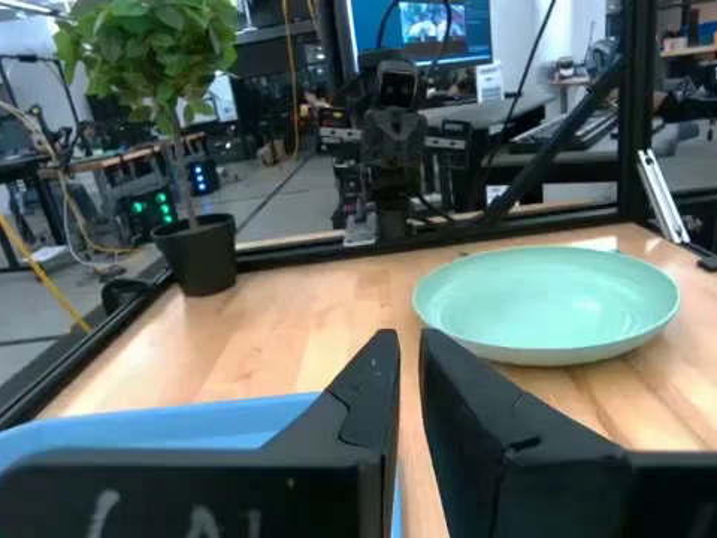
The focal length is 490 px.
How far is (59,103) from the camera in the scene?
11.826 ft

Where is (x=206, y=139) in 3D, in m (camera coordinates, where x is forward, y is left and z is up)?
(5.498, 1.719, 1.462)

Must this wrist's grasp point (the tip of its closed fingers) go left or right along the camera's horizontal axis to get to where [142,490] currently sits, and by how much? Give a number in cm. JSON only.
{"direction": "left", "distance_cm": 2.7}

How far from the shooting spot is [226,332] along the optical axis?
22.60 inches

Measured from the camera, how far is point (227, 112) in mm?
5350

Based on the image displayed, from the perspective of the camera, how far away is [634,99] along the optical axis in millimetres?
660

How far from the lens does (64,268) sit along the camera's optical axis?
13.440ft

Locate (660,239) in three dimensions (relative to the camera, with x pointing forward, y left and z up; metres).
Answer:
(0.638, -0.403, 0.039)

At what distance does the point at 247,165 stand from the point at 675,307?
18.631 ft

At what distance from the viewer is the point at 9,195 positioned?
387.7 cm

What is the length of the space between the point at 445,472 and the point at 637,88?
28.83 inches

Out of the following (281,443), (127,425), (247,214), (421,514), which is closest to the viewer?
(281,443)

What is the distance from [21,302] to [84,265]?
503 millimetres

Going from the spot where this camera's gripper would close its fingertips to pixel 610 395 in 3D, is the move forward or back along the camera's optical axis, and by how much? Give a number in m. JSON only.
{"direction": "forward", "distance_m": 0.253}

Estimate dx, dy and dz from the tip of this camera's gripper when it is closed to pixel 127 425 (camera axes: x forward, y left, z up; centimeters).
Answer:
(28.5, 20.0, -10.8)

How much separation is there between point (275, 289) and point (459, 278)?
10.46 inches

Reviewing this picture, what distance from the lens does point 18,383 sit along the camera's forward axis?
2.331m

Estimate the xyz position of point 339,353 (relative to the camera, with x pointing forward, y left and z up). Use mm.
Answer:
(487, 19, -85)

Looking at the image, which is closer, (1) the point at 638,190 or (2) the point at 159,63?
(2) the point at 159,63

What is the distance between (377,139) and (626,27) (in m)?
0.382

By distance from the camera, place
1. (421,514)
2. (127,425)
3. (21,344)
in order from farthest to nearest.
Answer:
(21,344), (127,425), (421,514)

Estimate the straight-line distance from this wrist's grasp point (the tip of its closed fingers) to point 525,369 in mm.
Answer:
334

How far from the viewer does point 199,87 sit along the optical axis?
62.2cm

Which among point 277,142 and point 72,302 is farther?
point 277,142

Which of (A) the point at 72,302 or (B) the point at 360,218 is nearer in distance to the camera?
(B) the point at 360,218

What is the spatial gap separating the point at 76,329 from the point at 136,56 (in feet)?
9.164

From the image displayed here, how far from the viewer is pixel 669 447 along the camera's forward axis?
0.305 m
